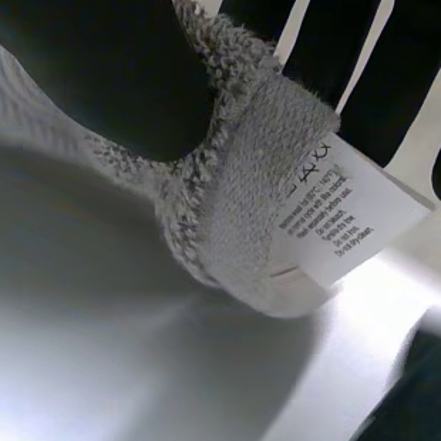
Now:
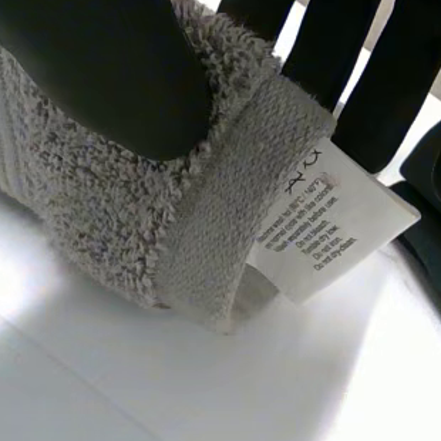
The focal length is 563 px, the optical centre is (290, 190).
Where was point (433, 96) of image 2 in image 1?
[405, 270]
